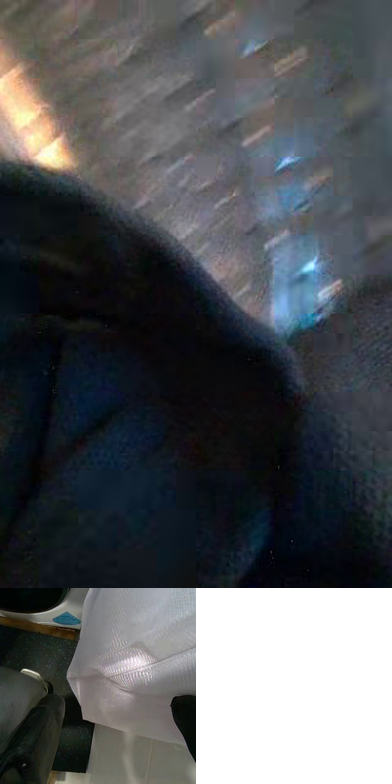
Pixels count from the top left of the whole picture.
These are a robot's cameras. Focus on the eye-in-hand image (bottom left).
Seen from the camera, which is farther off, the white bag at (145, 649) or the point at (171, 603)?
the white bag at (145, 649)

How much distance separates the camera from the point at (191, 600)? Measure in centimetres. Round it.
around 7 cm

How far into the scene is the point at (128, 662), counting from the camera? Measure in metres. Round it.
around 0.11 m

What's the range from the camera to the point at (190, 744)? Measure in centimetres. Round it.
around 9 cm

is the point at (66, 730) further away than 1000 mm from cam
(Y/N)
N

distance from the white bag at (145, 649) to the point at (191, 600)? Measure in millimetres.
around 34 mm

